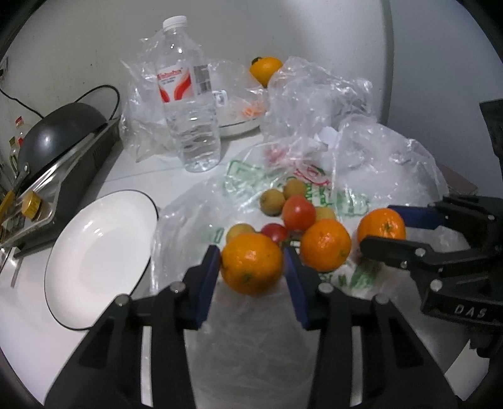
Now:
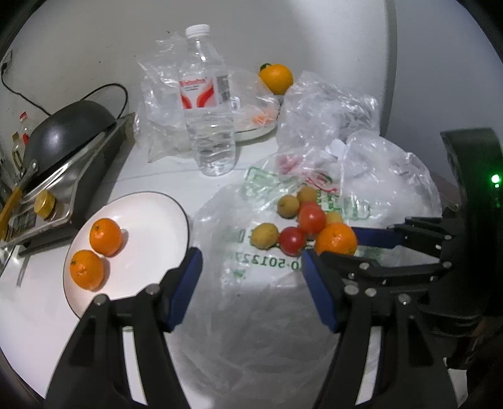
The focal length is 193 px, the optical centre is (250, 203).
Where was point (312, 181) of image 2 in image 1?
[301, 173]
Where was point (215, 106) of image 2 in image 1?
[193, 97]
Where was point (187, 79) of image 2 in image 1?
[164, 71]
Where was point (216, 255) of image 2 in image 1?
[188, 257]
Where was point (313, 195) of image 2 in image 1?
[301, 188]
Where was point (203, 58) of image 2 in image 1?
[179, 49]
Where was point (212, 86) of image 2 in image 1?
[189, 77]
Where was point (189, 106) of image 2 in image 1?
[167, 99]
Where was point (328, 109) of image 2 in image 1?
[318, 93]
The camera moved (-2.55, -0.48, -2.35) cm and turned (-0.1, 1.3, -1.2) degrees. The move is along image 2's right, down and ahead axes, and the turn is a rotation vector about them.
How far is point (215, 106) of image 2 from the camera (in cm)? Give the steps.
Match in image 1: (193, 97)
Lens distortion: too large to triangulate
Depth ≈ 22.1 cm
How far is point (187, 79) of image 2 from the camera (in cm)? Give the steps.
Match in image 1: (164, 71)
Lens distortion: too large to triangulate
Depth ≈ 19.5 cm
